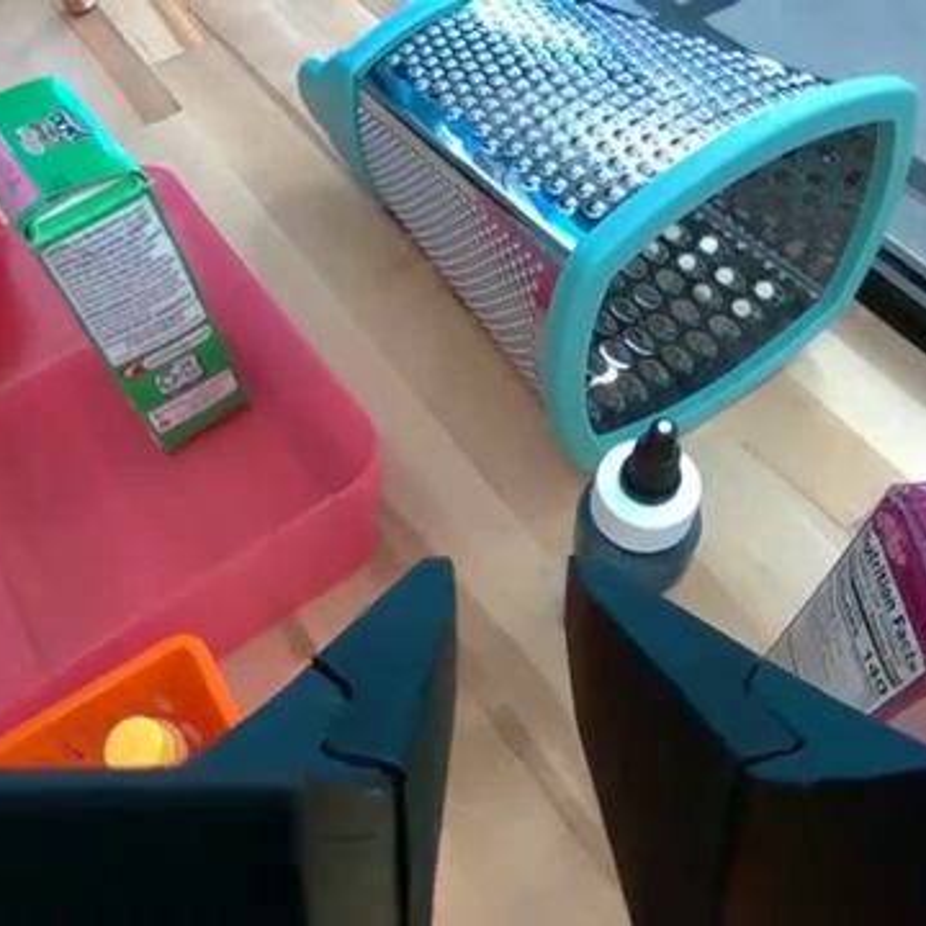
(1) Which of the gripper's sides, right or left, faces the grater seen at (631, 178) from the wrist camera's view?
Solution: Right.
(2) If this photo were placed immediately to the left of another photo, would the small black-capped bottle seen at (641, 502) be closer to the join than to this photo's outer edge?
Solution: Yes.
(3) Cropping in from just one edge, from which edge, top or bottom, would the small black-capped bottle seen at (641, 502) survive longer than the grater seen at (631, 178)?
Solution: Top.
(4) In a coordinate system for this image where y increases upward, would the grater seen at (631, 178) get a lower y value than the small black-capped bottle seen at (641, 502)?
Solution: No.
